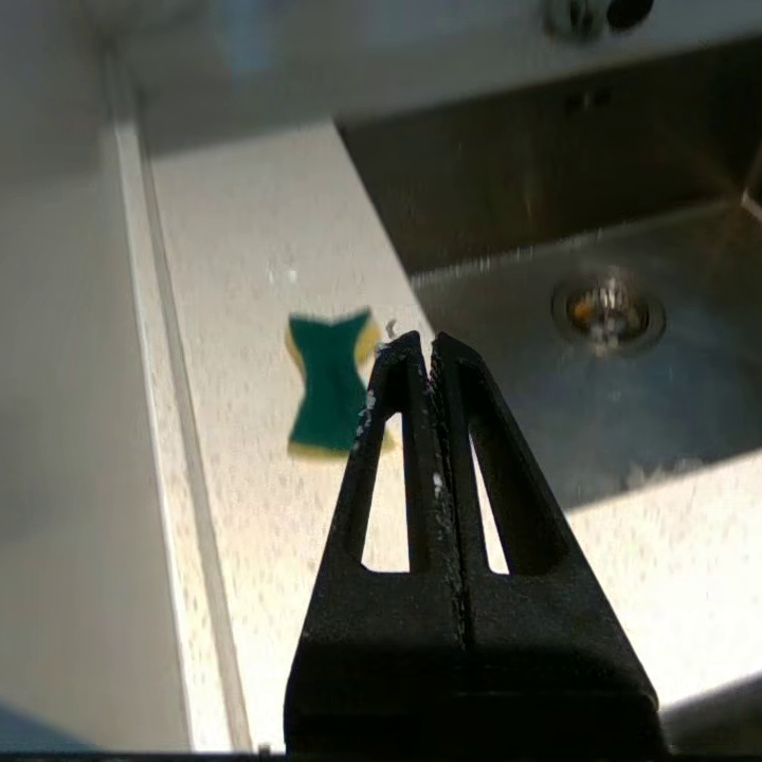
**Question:** Find the true width of the drain.
**Answer:** About 10.8 cm.

**Question:** If you measured from the camera, would the drain or the sponge be closer?
**Answer:** The sponge.

**Question:** The sponge near x=327, y=345 is how far from the drain near x=604, y=310?
**Answer:** About 42.0 cm.

